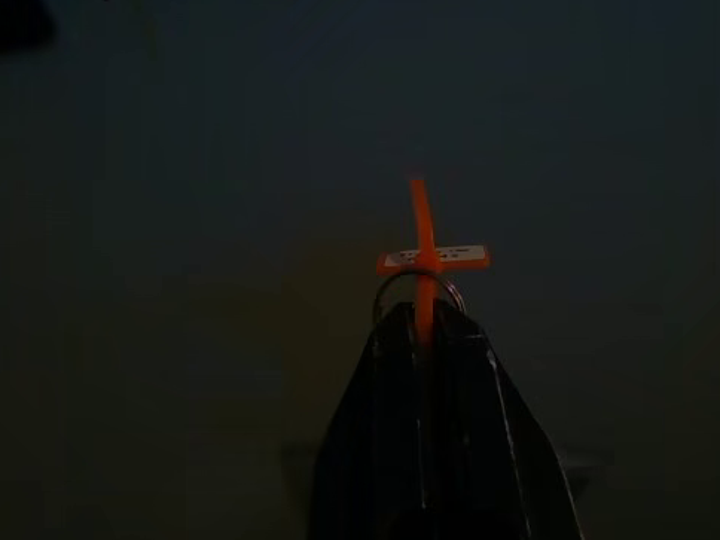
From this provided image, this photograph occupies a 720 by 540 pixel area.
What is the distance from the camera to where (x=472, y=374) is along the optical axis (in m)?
0.08

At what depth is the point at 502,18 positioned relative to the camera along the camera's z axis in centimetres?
21.0

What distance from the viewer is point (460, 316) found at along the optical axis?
0.334 ft

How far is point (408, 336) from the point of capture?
0.313 ft

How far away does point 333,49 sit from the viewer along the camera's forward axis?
0.22 m

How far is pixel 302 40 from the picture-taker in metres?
0.22

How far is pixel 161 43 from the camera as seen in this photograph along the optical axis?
225 mm

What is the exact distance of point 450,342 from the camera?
0.298 feet
